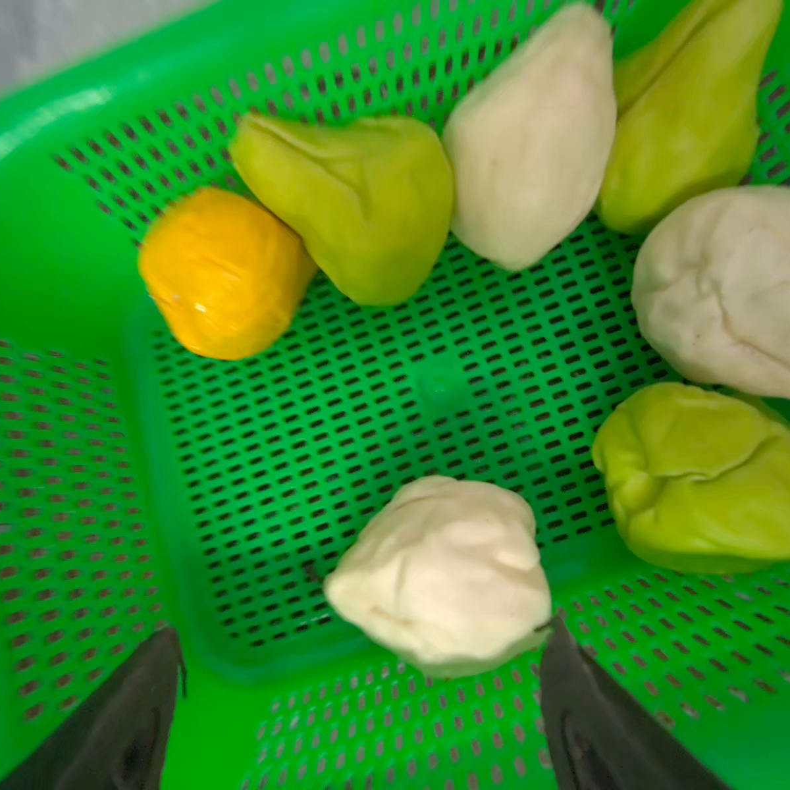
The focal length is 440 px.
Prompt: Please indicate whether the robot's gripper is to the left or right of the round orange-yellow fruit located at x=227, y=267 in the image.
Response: right

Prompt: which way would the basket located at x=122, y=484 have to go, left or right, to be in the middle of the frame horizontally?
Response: right

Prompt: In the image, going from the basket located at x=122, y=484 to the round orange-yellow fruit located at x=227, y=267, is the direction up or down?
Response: up

